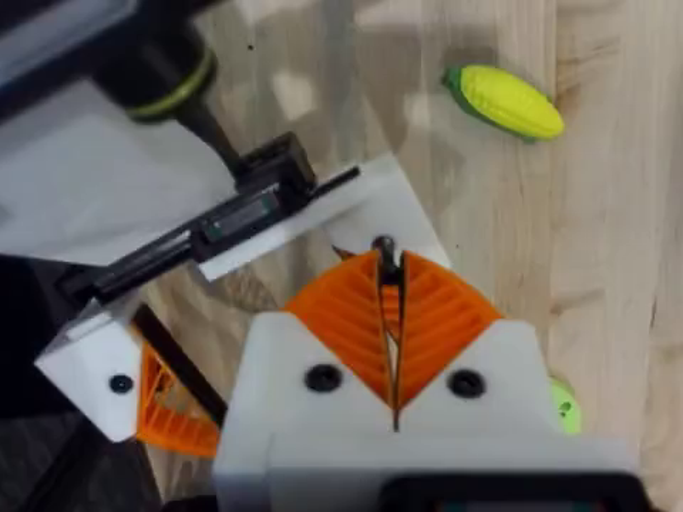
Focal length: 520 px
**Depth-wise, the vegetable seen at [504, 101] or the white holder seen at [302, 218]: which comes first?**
The white holder.

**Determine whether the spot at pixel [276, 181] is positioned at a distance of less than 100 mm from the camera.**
Nope.

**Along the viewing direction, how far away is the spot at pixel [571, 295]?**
418 mm.

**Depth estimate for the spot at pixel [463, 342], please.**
137 mm.

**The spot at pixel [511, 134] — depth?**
369 mm.

